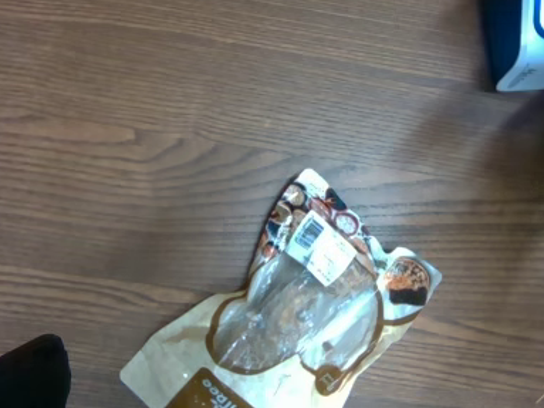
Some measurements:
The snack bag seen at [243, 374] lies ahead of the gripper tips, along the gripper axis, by 0.180m.
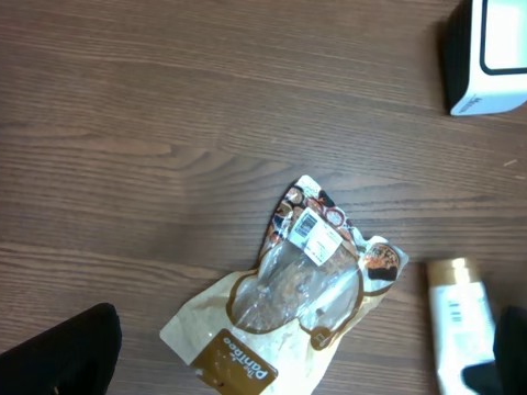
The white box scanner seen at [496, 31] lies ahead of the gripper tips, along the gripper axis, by 0.328m.
